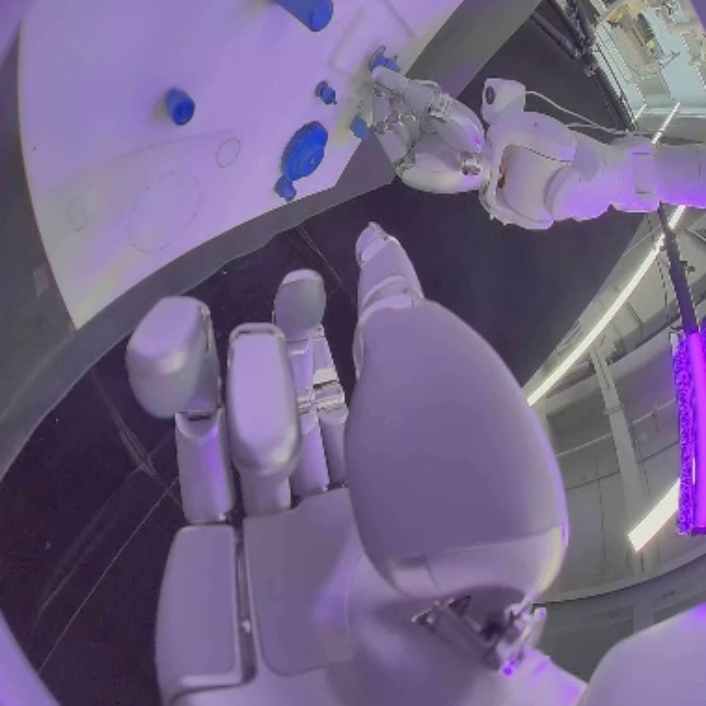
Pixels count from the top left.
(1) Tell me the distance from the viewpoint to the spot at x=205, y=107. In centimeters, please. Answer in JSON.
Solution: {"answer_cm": 10}
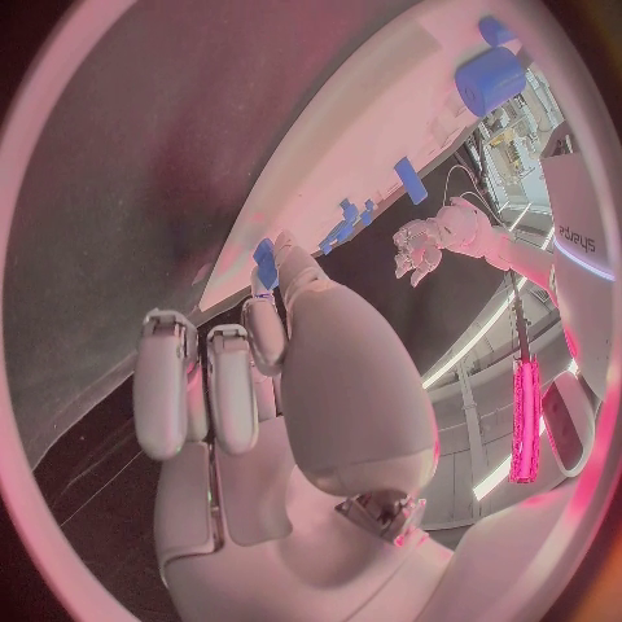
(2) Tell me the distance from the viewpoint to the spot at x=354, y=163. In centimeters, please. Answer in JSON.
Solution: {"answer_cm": 9}
